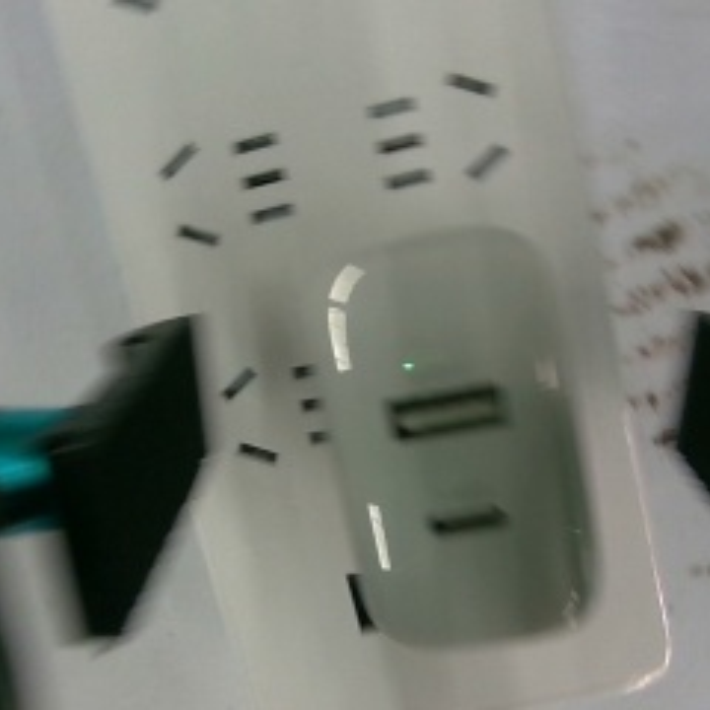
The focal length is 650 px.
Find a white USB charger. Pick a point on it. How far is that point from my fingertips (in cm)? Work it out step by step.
Where the fingertips would meet: pixel (428, 391), depth ≈ 11.2 cm
White USB charger: pixel (462, 436), depth ≈ 12.0 cm
Ahead = object depth - fingertip depth = 12.0 - 11.2 = 0.8 cm
Right of the fingertips ≈ 0.7 cm
Down from the fingertips ≈ 0.9 cm
Straight-line distance = √(ahead² + right² + down²) = √(0.8² + 0.7² + 0.9²) = 1.4 cm
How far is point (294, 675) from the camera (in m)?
0.13
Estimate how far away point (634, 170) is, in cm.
14.0
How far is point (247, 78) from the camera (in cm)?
11.3
